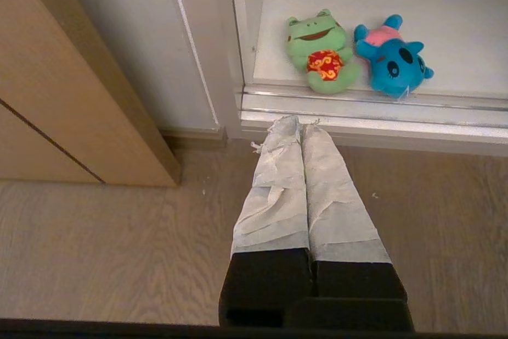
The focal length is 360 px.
From the camera's view, is the claim 'the green frog plush is not right of the blue toy' mistaken? Answer in JSON. Answer: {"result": "no"}
Quick one: tapping the blue toy to move it farther from the green frog plush. right or left side, as seen in the image? Answer in JSON. Answer: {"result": "left"}
